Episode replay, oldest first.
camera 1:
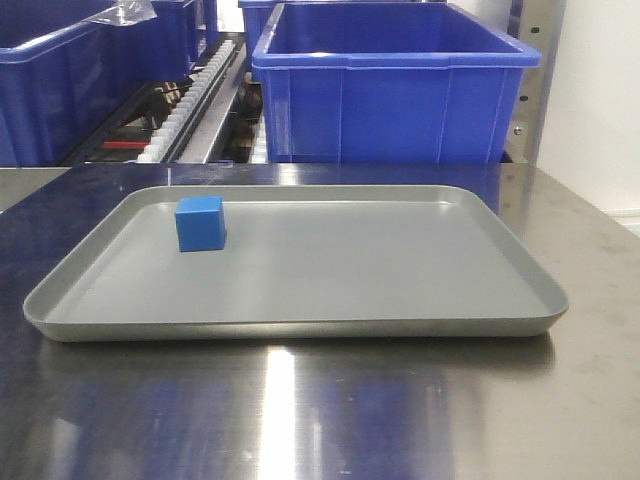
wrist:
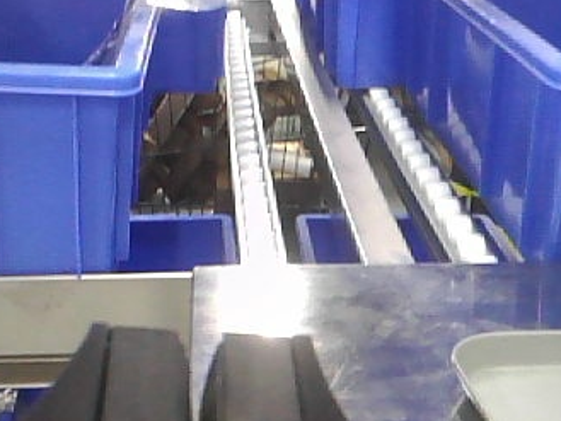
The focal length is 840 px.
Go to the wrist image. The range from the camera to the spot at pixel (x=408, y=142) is 34.5 inches.
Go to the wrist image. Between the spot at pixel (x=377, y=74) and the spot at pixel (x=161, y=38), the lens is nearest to the spot at pixel (x=161, y=38).
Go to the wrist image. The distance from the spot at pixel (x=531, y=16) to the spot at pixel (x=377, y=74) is 6.9 inches.
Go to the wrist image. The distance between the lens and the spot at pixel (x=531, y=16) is 39.0 inches.
